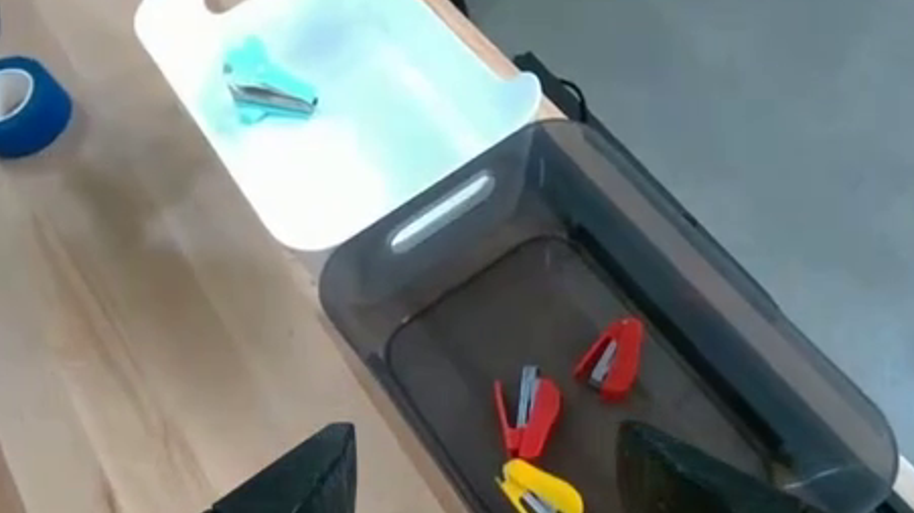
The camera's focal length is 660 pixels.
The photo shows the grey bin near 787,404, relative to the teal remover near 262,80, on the right.
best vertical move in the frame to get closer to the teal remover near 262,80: up
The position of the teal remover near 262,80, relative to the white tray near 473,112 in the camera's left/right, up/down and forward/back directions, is 12.0 centimeters to the left, 2.5 centimeters up and 1.7 centimeters forward.
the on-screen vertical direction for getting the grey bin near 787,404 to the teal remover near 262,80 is up
